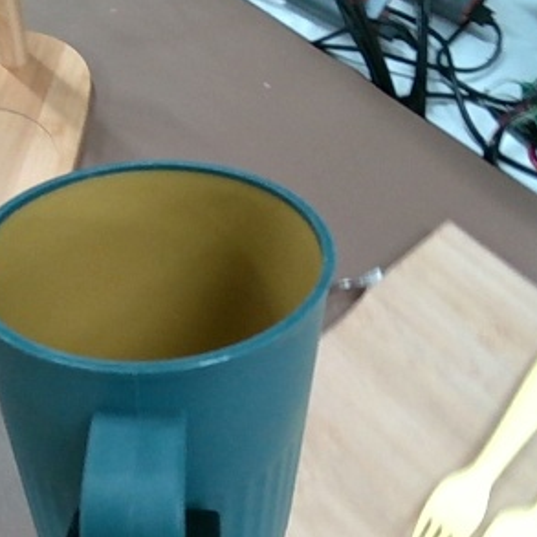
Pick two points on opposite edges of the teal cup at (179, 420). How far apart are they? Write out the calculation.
True size ≈ 6.7 cm
Edge pixels: (19, 467), (311, 382)
Size in pixels = √((311 - 19)² + (467 - 382)²) = 304 px
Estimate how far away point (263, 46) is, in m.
0.588
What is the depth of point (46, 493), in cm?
15.7
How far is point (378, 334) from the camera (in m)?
0.421
